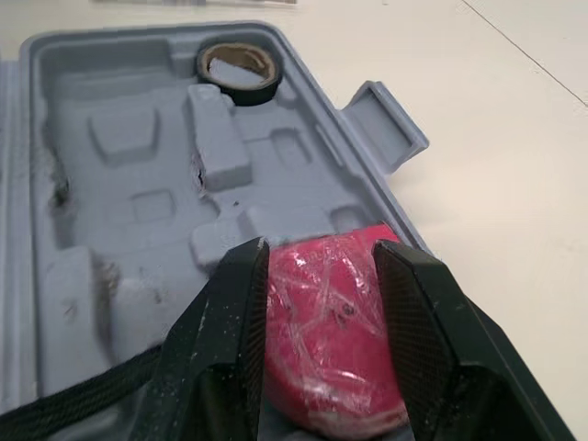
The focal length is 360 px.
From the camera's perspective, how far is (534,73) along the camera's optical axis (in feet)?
0.792

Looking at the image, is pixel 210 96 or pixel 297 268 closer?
pixel 297 268

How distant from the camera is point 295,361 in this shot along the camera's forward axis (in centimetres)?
9.2

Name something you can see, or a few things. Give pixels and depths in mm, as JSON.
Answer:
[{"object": "tape measure", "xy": [334, 341], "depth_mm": 95}]

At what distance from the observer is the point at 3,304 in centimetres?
9.4

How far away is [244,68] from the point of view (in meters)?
0.182

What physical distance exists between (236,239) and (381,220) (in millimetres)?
54

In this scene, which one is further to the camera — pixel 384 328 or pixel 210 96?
pixel 210 96

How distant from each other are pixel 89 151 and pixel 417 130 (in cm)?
12.8

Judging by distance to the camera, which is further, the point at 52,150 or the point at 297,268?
the point at 52,150

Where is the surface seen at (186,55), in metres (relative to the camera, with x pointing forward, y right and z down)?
(0.180, -0.055, -0.085)

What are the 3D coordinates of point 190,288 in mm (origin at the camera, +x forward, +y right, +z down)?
(113, -33, 21)

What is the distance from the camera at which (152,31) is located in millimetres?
171

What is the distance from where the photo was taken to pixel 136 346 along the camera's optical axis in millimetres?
101

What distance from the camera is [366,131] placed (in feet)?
0.481

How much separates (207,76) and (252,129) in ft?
0.120

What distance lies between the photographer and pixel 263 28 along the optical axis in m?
0.189
